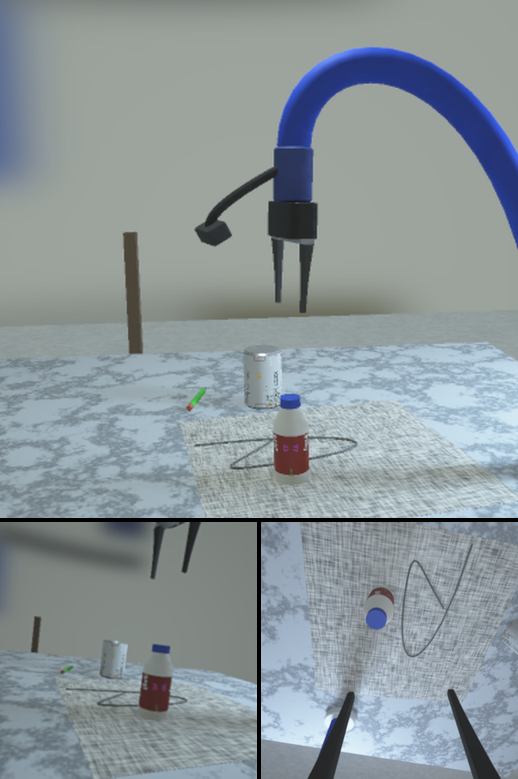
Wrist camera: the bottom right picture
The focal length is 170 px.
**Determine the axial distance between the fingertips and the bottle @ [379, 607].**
137 millimetres

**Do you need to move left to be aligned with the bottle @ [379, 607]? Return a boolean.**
true

